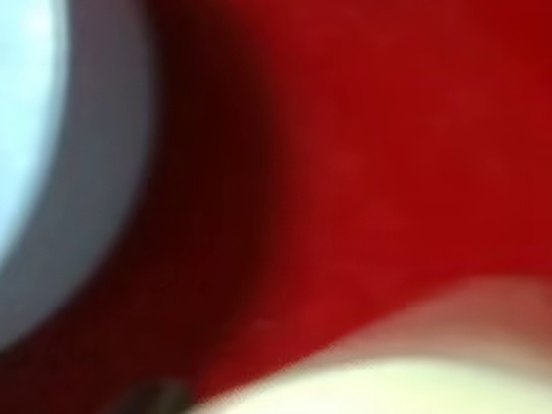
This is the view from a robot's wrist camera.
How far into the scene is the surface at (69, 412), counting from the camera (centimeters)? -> 24.5 centimeters.
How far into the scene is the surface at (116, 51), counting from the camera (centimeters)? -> 20.8 centimeters.
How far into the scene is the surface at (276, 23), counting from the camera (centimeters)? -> 23.5 centimeters.
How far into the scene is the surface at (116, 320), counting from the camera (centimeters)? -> 24.3 centimeters.
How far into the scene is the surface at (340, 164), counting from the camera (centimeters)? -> 23.0 centimeters.
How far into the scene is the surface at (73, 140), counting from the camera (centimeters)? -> 19.3 centimeters.
